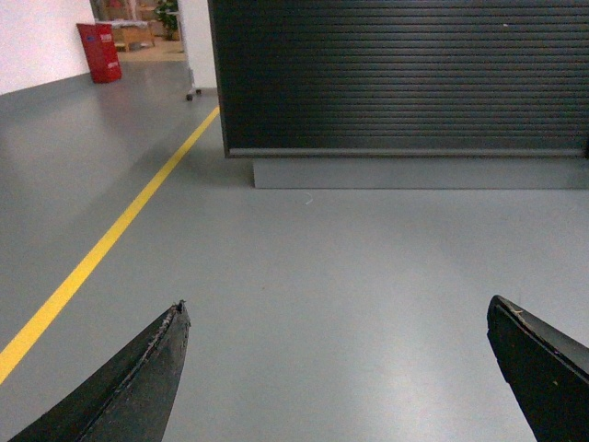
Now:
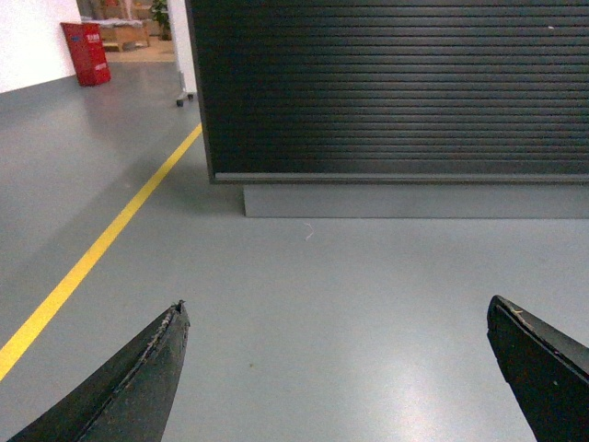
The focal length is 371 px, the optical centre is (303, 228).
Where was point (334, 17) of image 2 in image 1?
[332, 14]
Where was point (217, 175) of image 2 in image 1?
[231, 150]
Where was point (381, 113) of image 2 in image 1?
[372, 96]
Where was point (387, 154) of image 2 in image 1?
[378, 131]
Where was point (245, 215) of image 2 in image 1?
[254, 186]
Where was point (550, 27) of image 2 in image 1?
[512, 22]
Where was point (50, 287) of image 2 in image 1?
[94, 242]
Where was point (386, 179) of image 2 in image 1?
[378, 153]
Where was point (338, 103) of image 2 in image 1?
[335, 87]
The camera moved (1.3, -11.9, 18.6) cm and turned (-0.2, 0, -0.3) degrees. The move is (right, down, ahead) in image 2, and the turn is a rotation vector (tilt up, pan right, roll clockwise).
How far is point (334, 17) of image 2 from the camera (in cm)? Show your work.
Match in image 1: (332, 14)
Lens distortion: small
Corrected for the turn = (332, 14) rotated by (0.2, 0, 0.3) degrees = (333, 12)
Parallax in y = 12 - 17 = -5 px, too small to triangulate
Depth ~ 92.2 cm
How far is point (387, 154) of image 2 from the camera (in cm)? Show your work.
Match in image 1: (378, 131)
Lens distortion: small
Corrected for the turn = (378, 131) rotated by (0.2, 0, 0.3) degrees = (379, 130)
Parallax in y = 130 - 154 = -24 px
Pixels from centre = 130 - 228 = -98 px
Depth = (focal length * move down - pixels from centre * move ahead) / parallax = (371 * (-11.9) - (-98) * 18.6) / (-24) = (-4414.9 - (-1822.8)) / (-24) = -2592.1 / (-24) = 108.0 cm
